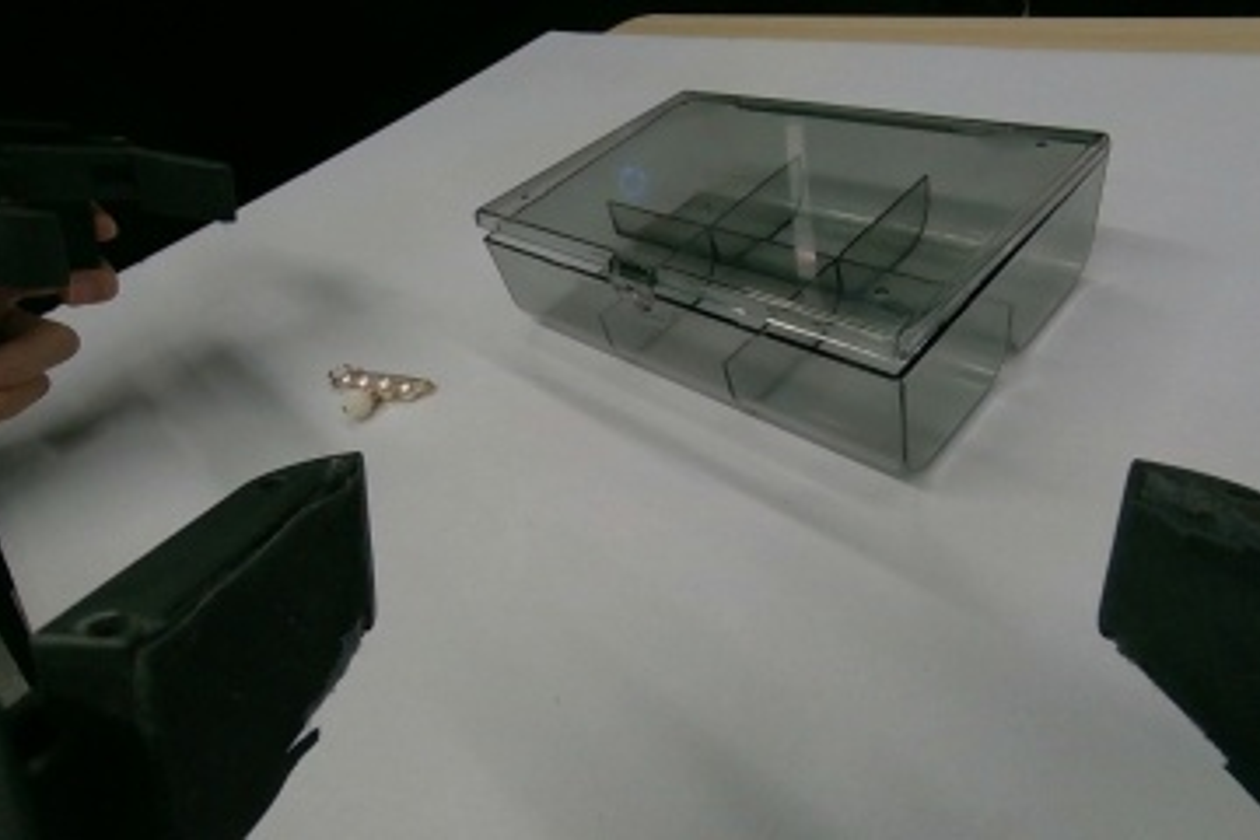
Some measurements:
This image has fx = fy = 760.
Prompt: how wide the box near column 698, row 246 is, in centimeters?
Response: The box near column 698, row 246: about 20.2 cm.

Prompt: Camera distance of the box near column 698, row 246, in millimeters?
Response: Its depth is about 306 mm.

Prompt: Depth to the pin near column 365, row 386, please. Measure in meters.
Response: About 0.319 m from the camera.

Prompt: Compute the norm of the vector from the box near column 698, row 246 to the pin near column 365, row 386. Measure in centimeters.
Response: It comes to 15.0 cm.

